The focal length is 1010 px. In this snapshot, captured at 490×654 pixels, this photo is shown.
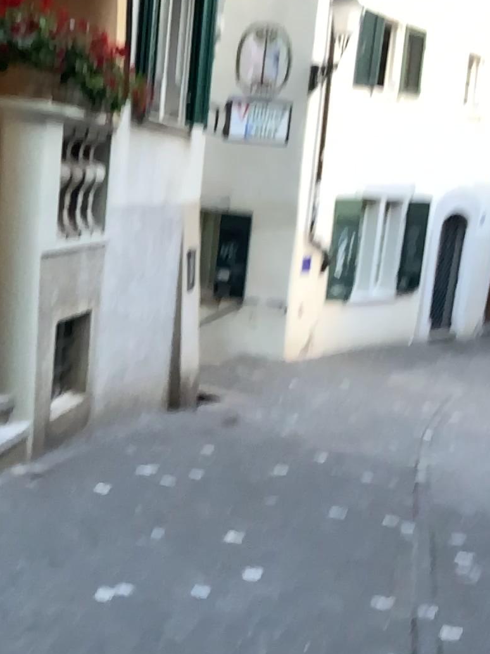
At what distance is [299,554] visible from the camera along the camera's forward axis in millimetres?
4954

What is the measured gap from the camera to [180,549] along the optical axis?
15.6 feet

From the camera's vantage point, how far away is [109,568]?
4.29 m

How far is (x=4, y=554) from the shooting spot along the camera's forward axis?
4.27 metres

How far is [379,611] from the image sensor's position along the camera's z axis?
4275 millimetres

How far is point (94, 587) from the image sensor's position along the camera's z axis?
4.01 m
